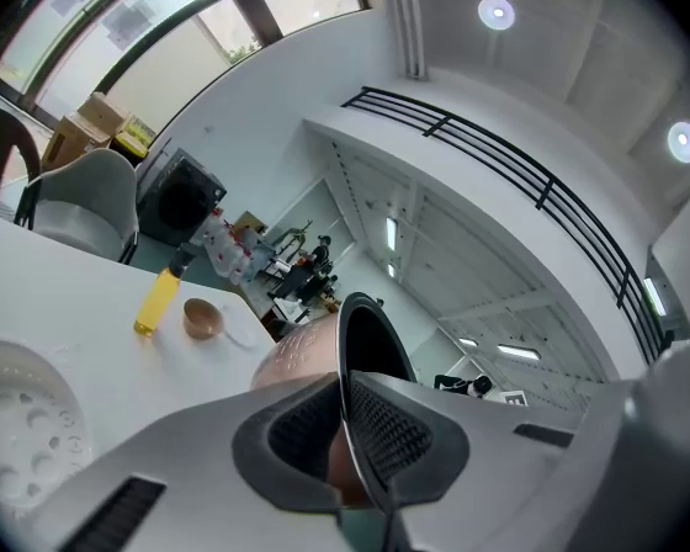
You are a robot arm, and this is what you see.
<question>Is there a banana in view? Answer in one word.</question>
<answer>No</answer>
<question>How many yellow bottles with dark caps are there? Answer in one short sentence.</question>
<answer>There is one yellow bottle with a dark cap.</answer>
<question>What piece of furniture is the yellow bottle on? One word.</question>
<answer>Table</answer>
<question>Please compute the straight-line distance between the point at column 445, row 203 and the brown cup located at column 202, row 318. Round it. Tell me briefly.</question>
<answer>~2.9 m</answer>
